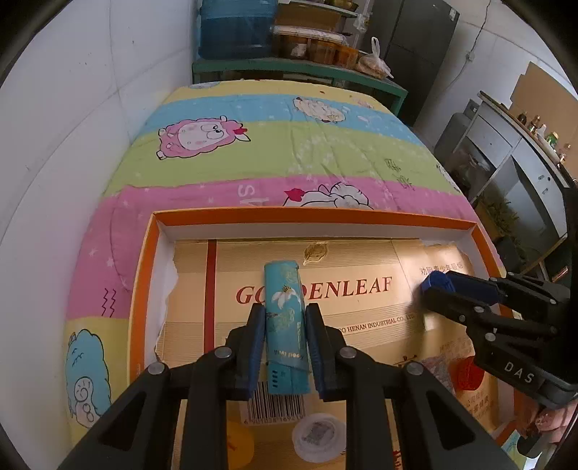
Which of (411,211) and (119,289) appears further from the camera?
(411,211)

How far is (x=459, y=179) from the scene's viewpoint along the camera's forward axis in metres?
1.048

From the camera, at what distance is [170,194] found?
0.578 ft

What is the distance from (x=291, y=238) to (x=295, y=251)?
0.012 meters

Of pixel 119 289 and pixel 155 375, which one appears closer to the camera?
pixel 155 375

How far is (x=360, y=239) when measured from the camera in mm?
173

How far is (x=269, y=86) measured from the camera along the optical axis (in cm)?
36.5

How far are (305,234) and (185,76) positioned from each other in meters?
0.645

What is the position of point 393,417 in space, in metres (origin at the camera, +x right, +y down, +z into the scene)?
(0.071, 0.109, 0.104)

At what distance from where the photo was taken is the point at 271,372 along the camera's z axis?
10.0 centimetres

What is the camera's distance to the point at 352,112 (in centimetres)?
33.9

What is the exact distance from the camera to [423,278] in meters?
0.163

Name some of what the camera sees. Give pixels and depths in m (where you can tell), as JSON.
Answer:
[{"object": "wall", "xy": [72, 109]}, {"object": "white cap", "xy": [318, 436], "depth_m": 0.092}, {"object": "orange-rimmed tray", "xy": [303, 216], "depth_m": 0.147}, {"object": "blue cap", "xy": [435, 282], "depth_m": 0.148}, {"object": "yellow lid", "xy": [238, 441], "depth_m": 0.086}, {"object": "slim teal box", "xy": [285, 325], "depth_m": 0.117}]

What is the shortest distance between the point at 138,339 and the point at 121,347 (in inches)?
1.50

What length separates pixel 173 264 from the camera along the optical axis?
0.460ft

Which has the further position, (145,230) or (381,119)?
(381,119)

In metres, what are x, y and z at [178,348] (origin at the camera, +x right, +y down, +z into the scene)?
(-0.062, 0.055, 0.109)

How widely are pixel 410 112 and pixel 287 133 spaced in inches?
81.58
